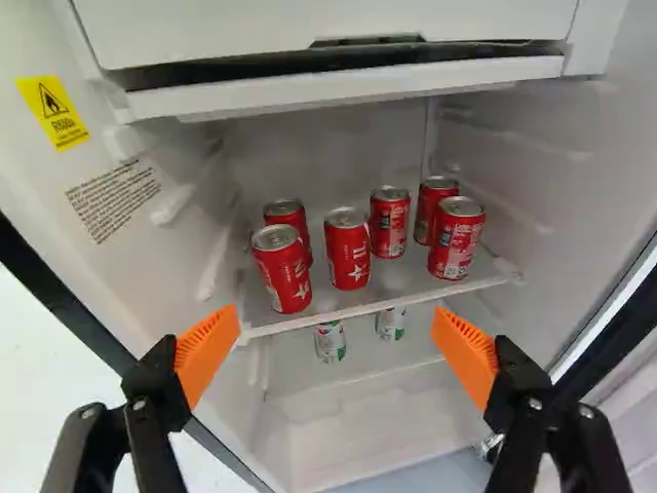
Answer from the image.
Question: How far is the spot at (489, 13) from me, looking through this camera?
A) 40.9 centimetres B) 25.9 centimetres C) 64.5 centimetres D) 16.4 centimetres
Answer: D

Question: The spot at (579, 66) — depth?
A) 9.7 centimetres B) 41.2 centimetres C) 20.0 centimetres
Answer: C

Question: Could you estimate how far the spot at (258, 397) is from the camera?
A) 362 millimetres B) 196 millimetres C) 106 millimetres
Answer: A

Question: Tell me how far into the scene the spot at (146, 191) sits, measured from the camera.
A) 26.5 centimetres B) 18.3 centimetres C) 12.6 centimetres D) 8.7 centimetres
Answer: B

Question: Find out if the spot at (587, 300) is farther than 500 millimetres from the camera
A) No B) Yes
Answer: A

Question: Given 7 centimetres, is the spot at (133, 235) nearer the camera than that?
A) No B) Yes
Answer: A

